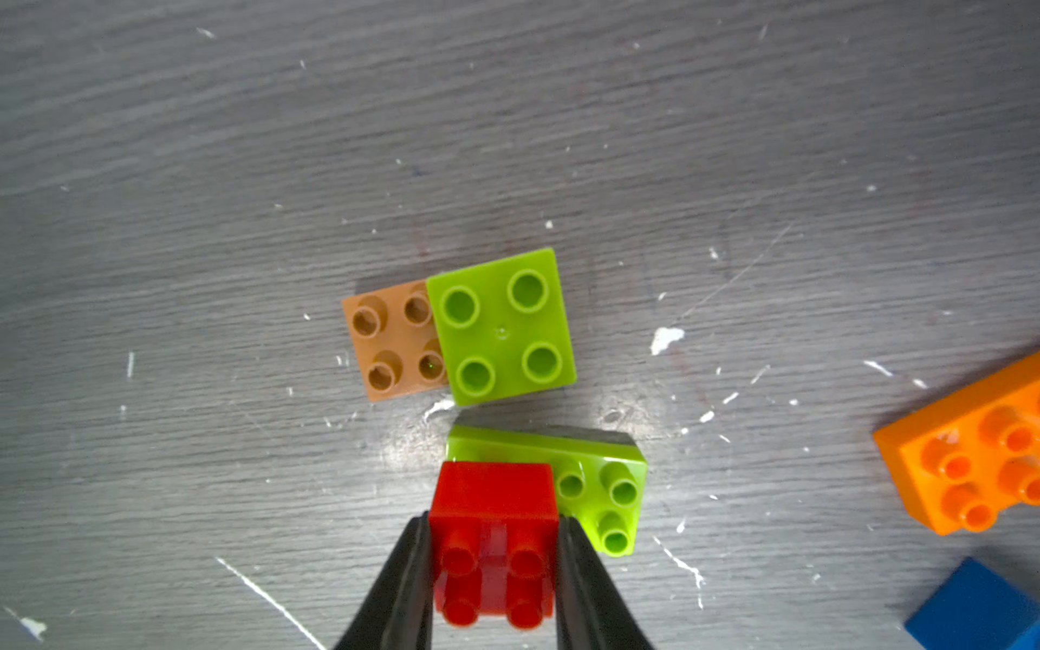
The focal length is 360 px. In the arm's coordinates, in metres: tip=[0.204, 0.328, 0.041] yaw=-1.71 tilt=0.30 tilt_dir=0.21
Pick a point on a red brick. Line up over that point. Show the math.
Red brick: at (494, 489)
Where the gripper would land: (509, 534)
Offset right in the image ≈ -0.004 m
Offset up in the image ≈ 0.011 m
Image right, in the arm's axes = (cos(yaw), sin(yaw)) = (cos(-1.71), sin(-1.71)) = (-0.139, -0.990)
Image up, in the arm's axes = (-sin(yaw), cos(yaw)) = (0.990, -0.139)
Move = offset right × image right + offset up × image up = -0.004 × (-0.139, -0.990) + 0.011 × (0.990, -0.139) = (0.011, 0.002) m
Goal = tip + move = (0.204, 0.328) + (0.011, 0.002) = (0.215, 0.330) m
Length of the move = √(0.011² + 0.002²) = 0.011 m
Lined up before moving (within 0.02 m)? 0.011 < 0.02, so yes
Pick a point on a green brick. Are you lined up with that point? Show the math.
Green brick: at (596, 478)
Where the gripper would land: (509, 534)
Offset right in the image ≈ 0.025 m
Offset up in the image ≈ 0.004 m
Image right, in the arm's axes = (cos(yaw), sin(yaw)) = (cos(-1.71), sin(-1.71)) = (-0.139, -0.990)
Image up, in the arm's axes = (-sin(yaw), cos(yaw)) = (0.990, -0.139)
Move = offset right × image right + offset up × image up = 0.025 × (-0.139, -0.990) + 0.004 × (0.990, -0.139) = (0.000, -0.025) m
Goal = tip + move = (0.204, 0.328) + (0.000, -0.025) = (0.204, 0.303) m
Length of the move = √(0.000² + (-0.025)²) = 0.025 m
Lined up (within 0.02 m)? 0.025 ≥ 0.02, so no
